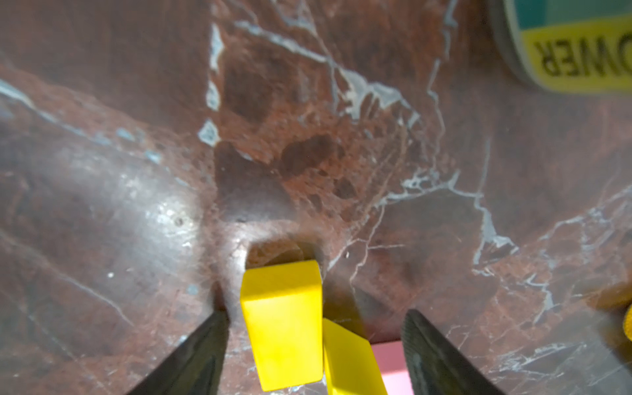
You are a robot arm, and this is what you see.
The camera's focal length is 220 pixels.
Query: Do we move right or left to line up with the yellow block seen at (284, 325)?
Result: Left.
